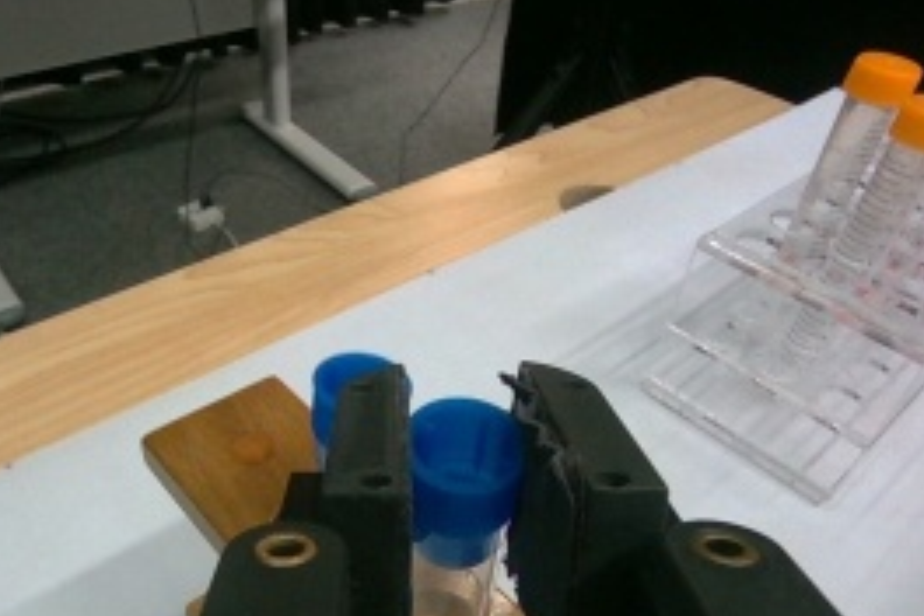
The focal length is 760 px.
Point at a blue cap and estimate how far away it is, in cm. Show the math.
Pixel: (463, 432)
Opposite edges: (465, 400), (465, 565)
Span in the image = 565 - 400 = 165 px
Physical span ≈ 2.1 cm
Distance from the camera = focal length · physical span / span in the image = 760 · 2.1 / 165 = 9.7 cm
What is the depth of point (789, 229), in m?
0.273
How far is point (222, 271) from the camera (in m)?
0.392
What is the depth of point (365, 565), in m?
0.076
